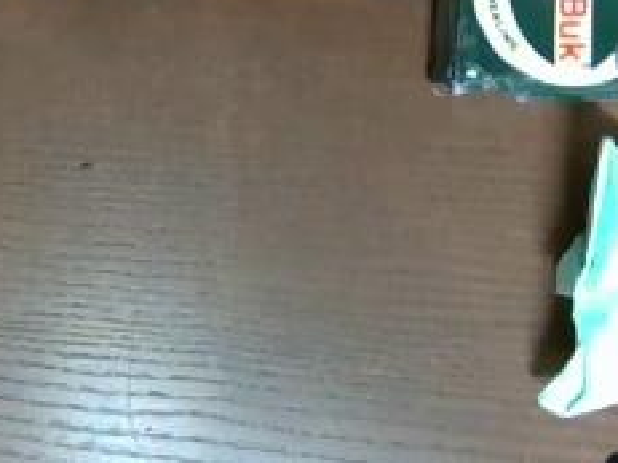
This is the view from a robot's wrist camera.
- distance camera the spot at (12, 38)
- The distance between the lens and the spot at (12, 38) is 254 mm.
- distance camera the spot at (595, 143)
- The distance between the lens and the spot at (595, 143) is 278 mm.
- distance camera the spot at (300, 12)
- The distance between the lens and the spot at (300, 12) is 263 mm.
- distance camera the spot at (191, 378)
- The distance between the lens and the spot at (191, 378) is 275 mm.
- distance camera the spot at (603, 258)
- The distance between the lens and the spot at (603, 258) is 251 mm.
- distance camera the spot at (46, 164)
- The distance between the lens and the spot at (46, 164) is 260 mm.
